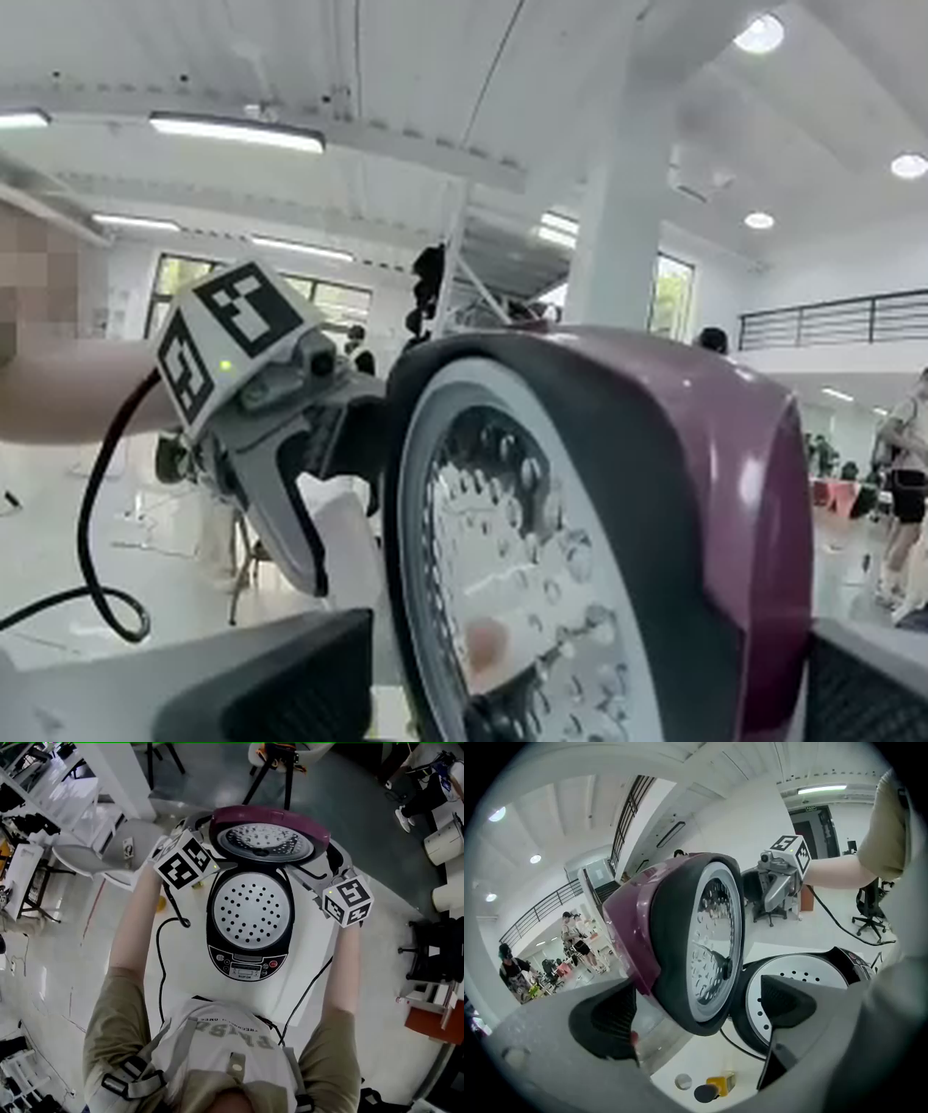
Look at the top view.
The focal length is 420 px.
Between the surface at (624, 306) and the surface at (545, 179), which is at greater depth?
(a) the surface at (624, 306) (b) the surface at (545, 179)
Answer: b
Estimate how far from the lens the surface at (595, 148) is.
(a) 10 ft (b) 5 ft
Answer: b
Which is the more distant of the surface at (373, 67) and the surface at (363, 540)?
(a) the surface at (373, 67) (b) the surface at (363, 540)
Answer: a
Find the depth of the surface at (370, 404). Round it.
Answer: 1 ft
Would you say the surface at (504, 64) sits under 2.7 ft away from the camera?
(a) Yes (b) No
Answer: b
